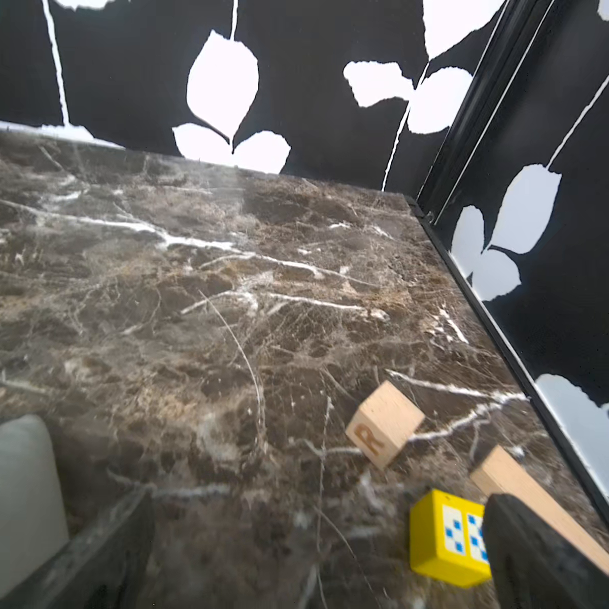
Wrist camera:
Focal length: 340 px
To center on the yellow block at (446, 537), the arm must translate right.
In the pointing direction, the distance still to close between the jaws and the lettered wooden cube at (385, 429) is 3 in.
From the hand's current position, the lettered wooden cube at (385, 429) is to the right.
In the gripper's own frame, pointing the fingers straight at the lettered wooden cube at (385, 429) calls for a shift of 2 in to the right and 2 in down.
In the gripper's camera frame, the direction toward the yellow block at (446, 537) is down.
